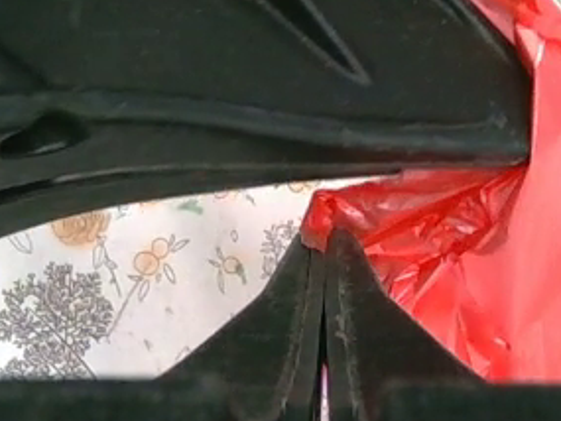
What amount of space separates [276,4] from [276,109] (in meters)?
0.01

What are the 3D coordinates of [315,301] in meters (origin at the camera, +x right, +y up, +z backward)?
(0.005, -0.012, -0.108)

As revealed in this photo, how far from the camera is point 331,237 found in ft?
0.47

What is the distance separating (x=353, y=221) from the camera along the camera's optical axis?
143mm

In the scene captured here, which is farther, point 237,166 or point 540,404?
point 237,166

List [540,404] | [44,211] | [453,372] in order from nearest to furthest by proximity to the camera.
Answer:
[540,404]
[453,372]
[44,211]

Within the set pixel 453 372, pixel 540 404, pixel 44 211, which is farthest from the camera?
pixel 44 211

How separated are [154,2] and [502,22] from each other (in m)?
0.06

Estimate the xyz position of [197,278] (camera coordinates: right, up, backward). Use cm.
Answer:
(-4.0, -3.3, -38.8)

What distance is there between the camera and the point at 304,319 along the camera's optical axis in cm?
10.1

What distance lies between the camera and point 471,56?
11.4 centimetres

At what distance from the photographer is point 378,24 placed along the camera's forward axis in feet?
0.36

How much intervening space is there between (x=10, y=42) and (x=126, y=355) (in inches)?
12.29

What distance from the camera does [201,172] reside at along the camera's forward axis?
0.342 feet

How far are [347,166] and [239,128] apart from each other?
23mm

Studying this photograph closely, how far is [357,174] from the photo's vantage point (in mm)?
115

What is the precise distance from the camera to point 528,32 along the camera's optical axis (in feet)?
0.39

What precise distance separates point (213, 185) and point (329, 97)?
0.02m

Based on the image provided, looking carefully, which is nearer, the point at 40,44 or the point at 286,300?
the point at 40,44

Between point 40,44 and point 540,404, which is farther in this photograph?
point 40,44

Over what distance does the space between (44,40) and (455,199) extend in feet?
0.27

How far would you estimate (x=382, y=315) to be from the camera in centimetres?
10.2

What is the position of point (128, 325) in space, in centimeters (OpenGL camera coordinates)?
(-7.3, -5.5, -38.6)
